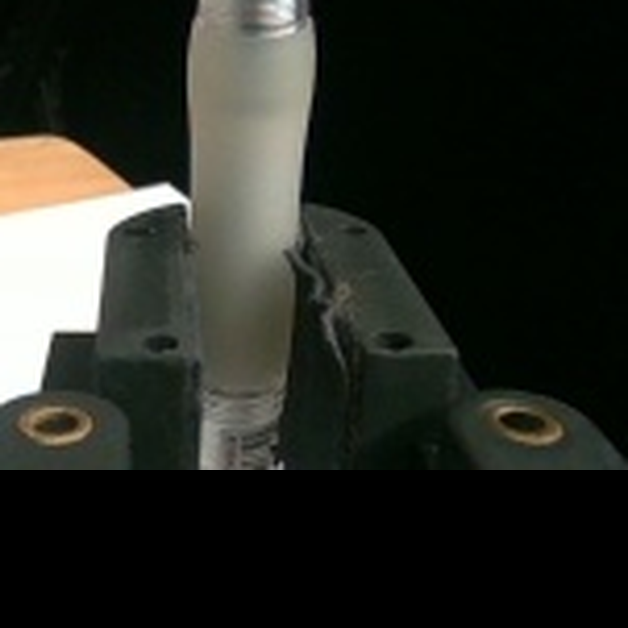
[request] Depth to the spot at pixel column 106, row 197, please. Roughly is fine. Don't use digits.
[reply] sixty-two centimetres
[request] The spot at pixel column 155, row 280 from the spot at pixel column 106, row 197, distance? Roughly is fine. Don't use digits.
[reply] fifty-five centimetres
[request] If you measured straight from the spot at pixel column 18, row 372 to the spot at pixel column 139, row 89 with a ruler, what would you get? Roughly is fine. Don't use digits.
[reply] one hundred eight centimetres
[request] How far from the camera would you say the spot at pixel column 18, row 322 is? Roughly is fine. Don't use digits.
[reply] forty-two centimetres
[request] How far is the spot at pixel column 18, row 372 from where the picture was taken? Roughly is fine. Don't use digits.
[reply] thirty-nine centimetres
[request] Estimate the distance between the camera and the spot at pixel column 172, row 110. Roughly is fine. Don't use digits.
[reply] one hundred thirty-nine centimetres
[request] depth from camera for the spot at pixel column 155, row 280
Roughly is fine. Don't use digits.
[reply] nine centimetres
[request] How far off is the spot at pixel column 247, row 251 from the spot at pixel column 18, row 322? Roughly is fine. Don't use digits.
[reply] thirty-six centimetres
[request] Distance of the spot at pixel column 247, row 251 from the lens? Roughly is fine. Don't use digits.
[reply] nine centimetres
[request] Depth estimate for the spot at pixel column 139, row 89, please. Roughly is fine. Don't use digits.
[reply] one hundred forty-two centimetres
